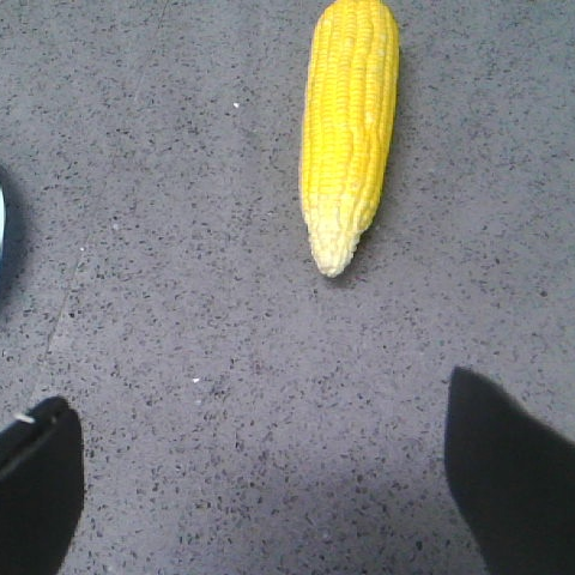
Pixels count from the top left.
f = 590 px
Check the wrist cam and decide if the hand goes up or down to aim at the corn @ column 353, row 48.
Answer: In the camera picture, the vertical way to aim at the corn @ column 353, row 48 is up.
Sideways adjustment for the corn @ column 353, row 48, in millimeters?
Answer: Seen from the wrist camera, the corn @ column 353, row 48 is offset from the fingertips by 49 millimeters right.
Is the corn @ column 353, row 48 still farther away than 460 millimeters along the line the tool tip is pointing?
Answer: no
